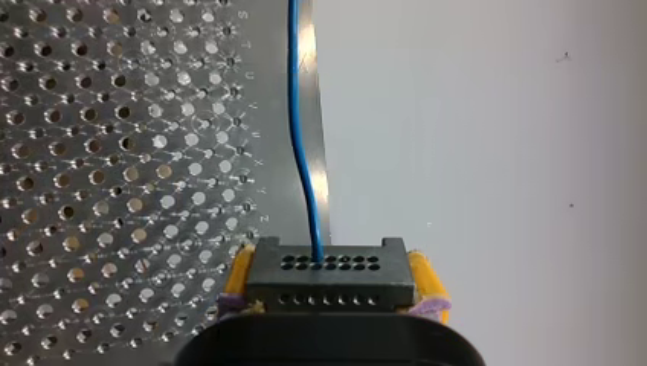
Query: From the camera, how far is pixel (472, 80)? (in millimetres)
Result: 386 mm
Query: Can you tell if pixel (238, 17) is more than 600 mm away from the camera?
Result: no
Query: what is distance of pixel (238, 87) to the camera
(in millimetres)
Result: 317 mm
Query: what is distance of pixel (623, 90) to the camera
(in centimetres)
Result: 43.5 cm
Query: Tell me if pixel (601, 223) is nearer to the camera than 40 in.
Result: yes
